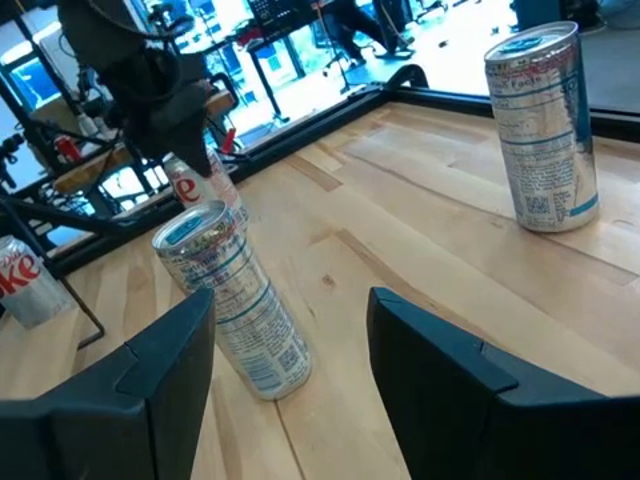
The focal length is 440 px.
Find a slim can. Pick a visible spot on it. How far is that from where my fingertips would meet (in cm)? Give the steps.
Where the fingertips would meet: at (303, 314), depth ~ 10.9 cm
Slim can: at (12, 274), depth ~ 49.8 cm
Forward = object depth - fingertip depth = 49.8 - 10.9 = 38.9 cm
Right of the fingertips ~ -29.7 cm
Down from the fingertips ~ 2.1 cm
Total distance = sqrt(forward**2 + right**2 + down**2) = sqrt(38.9**2 + (-29.7)**2 + 2.1**2) = 49.0 cm
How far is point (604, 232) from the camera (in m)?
0.299
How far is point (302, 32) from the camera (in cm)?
337.2
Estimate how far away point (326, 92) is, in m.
3.442
